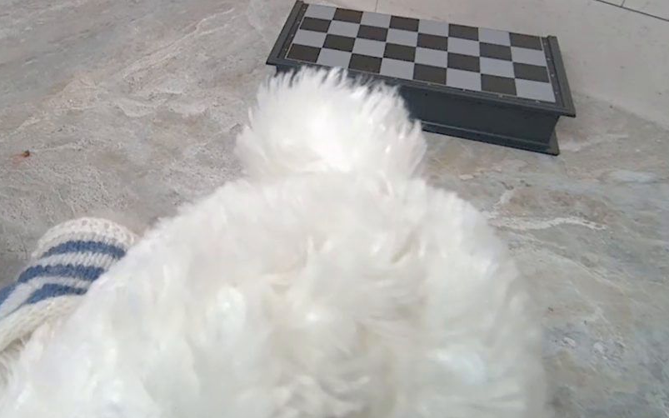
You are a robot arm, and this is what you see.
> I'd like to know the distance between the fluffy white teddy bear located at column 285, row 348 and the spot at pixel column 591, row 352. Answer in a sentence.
The fluffy white teddy bear located at column 285, row 348 and the spot at pixel column 591, row 352 sit about 32.2 centimeters from each other.
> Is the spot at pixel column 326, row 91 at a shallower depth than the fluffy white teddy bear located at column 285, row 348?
no
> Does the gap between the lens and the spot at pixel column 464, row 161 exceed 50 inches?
no
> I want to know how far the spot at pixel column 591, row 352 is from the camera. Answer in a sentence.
The spot at pixel column 591, row 352 has a depth from the camera of 37.1 centimeters.
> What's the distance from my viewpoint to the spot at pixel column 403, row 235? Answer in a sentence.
In camera coordinates, the spot at pixel column 403, row 235 has a depth of 10.8 centimeters.
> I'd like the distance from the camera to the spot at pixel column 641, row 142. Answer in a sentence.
Looking through the camera, the spot at pixel column 641, row 142 is about 52.7 centimeters away.
